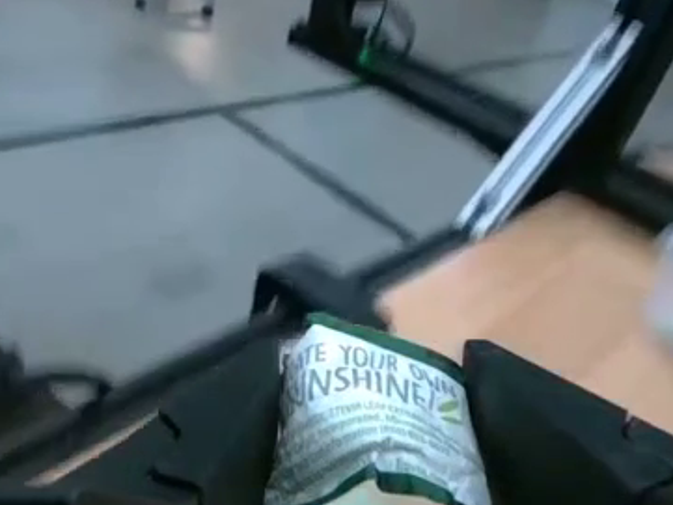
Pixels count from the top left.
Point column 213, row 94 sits 2.31 m from the camera.
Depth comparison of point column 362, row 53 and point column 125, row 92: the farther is point column 125, row 92.
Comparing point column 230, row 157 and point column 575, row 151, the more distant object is point column 230, row 157.
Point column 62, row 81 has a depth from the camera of 2.11 m.
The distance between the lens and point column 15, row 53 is 2.19 m.
